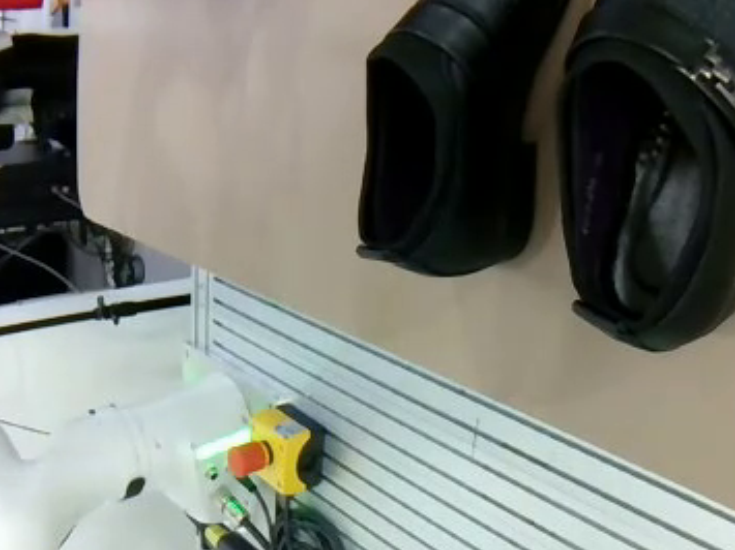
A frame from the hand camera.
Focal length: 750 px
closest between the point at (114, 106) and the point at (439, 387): the point at (439, 387)
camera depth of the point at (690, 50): 26.8 centimetres
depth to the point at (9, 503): 71.0 centimetres
